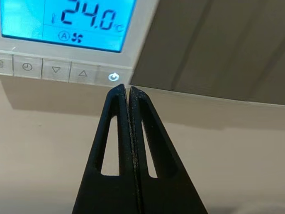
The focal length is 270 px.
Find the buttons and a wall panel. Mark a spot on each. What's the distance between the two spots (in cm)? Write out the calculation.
Buttons: at (56, 69), depth ≈ 15.6 cm
Wall panel: at (83, 11), depth ≈ 13.5 cm
Difference in the image plane ≈ 3.2 cm
Depth difference = 15.6 - 13.5 = 2.1 cm
Distance = √(difference in the image plane² + depth difference²) = √(3.2² + 2.1²) = 3.8 cm
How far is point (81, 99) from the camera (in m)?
0.196
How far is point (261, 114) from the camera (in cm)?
22.2
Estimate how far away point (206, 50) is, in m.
0.158
